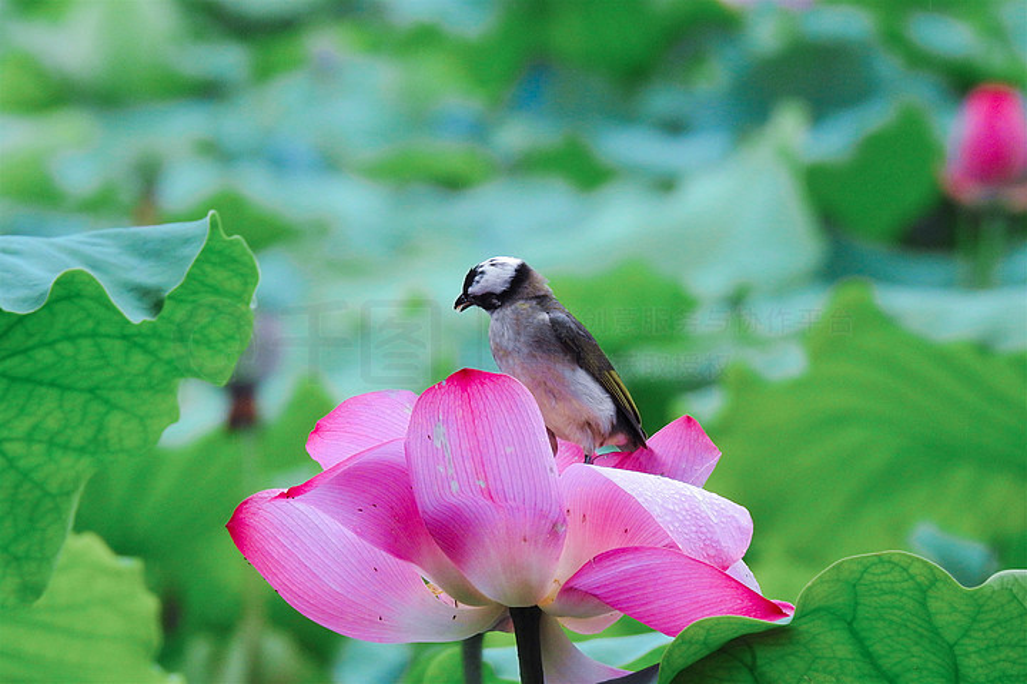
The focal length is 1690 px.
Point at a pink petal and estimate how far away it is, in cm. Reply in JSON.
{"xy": [345, 576], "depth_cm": 75.5}
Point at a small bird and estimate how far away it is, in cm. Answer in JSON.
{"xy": [552, 356], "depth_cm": 82.8}
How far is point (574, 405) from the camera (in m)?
0.83
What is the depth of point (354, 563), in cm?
75.6
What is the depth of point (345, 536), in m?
0.76
